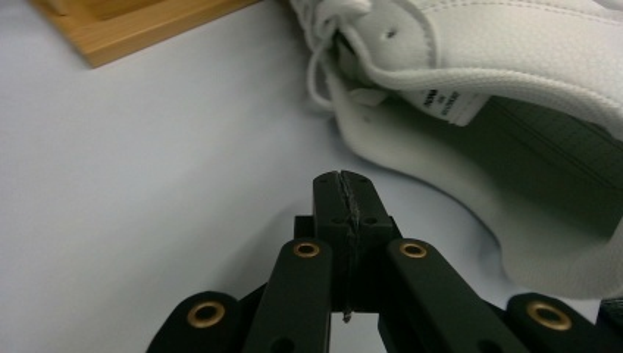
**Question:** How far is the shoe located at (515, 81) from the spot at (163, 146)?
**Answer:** Around 15.0 cm.

